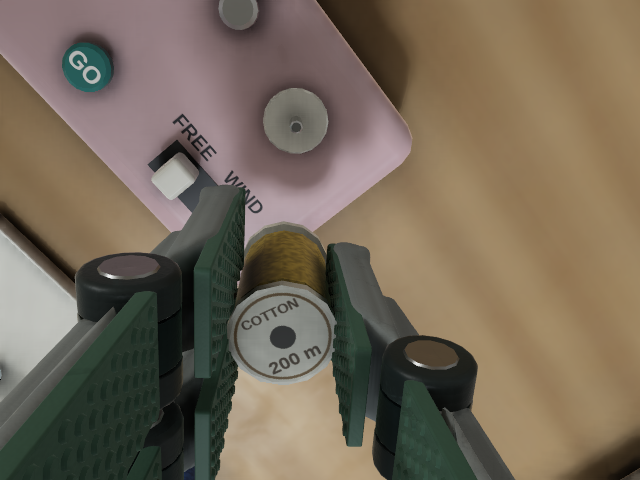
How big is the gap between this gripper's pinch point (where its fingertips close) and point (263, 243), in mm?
31

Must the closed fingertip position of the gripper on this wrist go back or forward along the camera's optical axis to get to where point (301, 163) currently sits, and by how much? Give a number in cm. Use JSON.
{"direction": "forward", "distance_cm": 7.3}

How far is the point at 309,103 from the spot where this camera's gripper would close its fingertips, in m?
0.10

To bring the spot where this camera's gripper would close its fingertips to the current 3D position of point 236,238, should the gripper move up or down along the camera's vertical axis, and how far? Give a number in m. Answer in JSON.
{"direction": "up", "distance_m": 0.021}

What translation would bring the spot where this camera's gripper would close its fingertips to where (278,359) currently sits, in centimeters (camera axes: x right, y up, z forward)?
(-0.1, -1.3, -0.8)

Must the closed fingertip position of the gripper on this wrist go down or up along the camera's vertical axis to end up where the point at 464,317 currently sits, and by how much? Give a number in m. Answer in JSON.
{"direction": "down", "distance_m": 0.024}

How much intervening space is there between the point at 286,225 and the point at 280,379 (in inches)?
2.33

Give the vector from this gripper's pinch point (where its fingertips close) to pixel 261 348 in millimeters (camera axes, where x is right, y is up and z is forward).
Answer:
(-6, -10, -9)

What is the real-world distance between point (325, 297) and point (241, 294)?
2.4cm

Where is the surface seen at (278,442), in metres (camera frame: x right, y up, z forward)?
(-0.025, -0.122, 0.362)

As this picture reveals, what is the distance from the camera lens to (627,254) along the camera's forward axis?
331 mm

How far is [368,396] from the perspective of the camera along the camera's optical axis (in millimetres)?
146

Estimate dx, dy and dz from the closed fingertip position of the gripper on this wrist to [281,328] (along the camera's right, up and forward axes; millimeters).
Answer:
(0, -4, -11)

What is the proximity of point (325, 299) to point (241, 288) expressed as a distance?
0.093 feet

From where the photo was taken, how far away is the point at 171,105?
0.24 m

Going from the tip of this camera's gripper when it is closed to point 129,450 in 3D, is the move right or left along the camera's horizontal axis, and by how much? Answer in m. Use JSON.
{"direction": "left", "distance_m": 0.021}

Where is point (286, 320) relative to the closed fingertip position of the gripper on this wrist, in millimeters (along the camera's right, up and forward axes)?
(1, -2, -12)

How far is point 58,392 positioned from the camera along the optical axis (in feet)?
0.26

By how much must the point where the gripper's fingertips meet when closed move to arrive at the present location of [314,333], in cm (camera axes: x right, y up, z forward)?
(0.9, -0.6, -1.0)

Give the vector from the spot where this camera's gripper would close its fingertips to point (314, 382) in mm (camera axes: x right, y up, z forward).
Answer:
(7, -63, 174)
